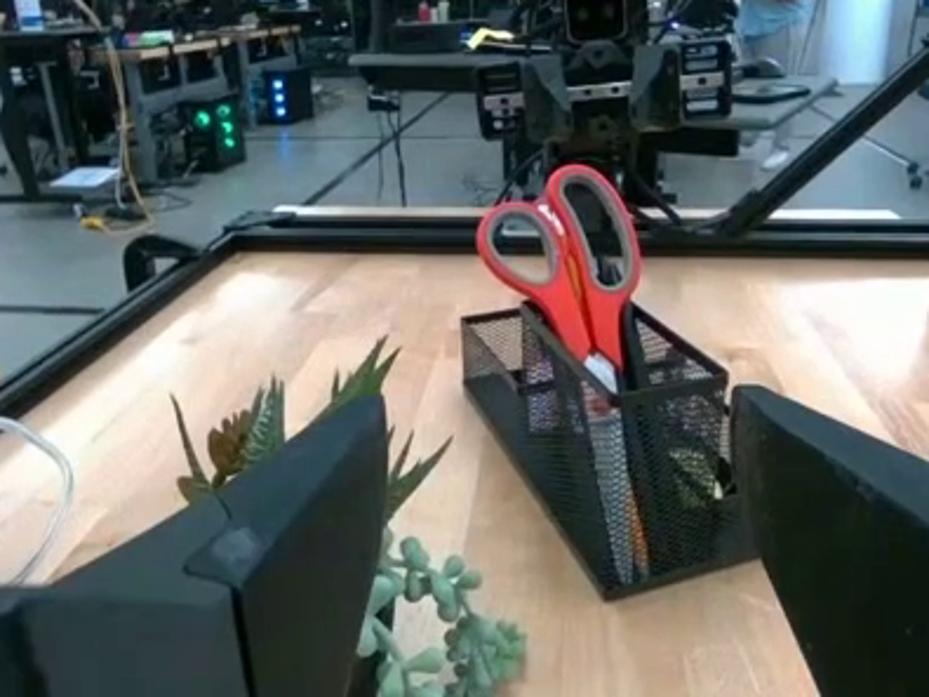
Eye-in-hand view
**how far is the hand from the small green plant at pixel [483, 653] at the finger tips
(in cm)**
Measured from the fingertips, the small green plant at pixel [483, 653] is 19.8 centimeters away.

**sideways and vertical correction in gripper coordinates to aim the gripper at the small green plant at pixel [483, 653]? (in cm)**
Aligning the claw with the small green plant at pixel [483, 653] in the tool frame takes 1.0 centimeters left and 16.3 centimeters down.

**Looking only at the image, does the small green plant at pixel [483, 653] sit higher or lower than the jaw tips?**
In the image, the small green plant at pixel [483, 653] appears lower than the jaw tips.

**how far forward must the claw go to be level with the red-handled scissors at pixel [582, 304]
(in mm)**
Depth-wise, along the approach, the red-handled scissors at pixel [582, 304] lies in front of the fingers by 227 millimeters.

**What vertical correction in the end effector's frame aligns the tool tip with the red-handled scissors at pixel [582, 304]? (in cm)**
The TCP, moving up or down in the tool frame to center on the red-handled scissors at pixel [582, 304], needs to go 7.4 centimeters down.

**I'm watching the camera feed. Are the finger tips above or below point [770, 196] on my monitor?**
The finger tips appear below point [770, 196] in the frame.

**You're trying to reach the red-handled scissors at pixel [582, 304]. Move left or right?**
To center on the red-handled scissors at pixel [582, 304], the arm must translate right.

